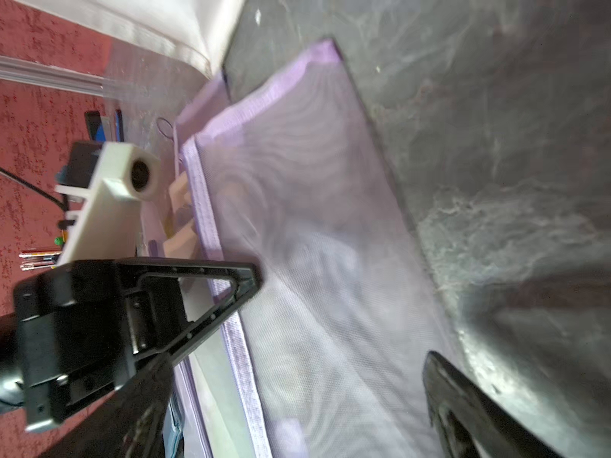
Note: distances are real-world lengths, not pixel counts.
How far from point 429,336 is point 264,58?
0.186m

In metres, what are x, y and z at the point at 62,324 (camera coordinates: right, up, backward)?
(-0.113, -0.041, -0.114)

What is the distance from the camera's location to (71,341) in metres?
0.116

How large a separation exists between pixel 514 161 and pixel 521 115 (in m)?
0.014

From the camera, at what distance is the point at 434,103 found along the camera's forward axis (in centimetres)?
10.7

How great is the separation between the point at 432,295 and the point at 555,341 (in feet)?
0.128

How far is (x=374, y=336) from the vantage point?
13.8cm

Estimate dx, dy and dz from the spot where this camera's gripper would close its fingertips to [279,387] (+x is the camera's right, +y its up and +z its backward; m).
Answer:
(-0.014, -0.051, -0.078)

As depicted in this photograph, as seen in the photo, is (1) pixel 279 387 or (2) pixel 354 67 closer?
(2) pixel 354 67

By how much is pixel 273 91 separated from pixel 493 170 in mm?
132

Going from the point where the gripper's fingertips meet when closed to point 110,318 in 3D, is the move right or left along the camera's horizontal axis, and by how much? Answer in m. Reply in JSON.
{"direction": "left", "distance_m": 0.101}

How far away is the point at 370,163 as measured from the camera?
0.129m

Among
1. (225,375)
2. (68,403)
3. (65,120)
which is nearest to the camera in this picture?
(68,403)

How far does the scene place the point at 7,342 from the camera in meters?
0.135

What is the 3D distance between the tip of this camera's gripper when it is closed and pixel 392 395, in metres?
0.069

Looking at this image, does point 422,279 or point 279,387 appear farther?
point 279,387

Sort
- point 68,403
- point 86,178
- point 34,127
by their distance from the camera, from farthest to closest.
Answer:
point 34,127 > point 86,178 > point 68,403

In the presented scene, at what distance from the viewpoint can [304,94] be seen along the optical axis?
152 mm

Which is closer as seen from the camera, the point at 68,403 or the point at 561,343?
the point at 561,343

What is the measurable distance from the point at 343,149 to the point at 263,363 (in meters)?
0.145

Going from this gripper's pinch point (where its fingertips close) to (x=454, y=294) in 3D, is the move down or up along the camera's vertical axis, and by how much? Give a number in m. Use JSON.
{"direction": "up", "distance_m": 0.024}

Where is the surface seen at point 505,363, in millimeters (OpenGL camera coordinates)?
(75, -47, -102)

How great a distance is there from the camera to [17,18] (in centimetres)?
46.5

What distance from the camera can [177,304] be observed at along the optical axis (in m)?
0.160

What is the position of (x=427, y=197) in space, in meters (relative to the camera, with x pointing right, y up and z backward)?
(0.052, 0.013, -0.114)

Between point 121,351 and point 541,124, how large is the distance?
0.658 feet

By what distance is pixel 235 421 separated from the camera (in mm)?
208
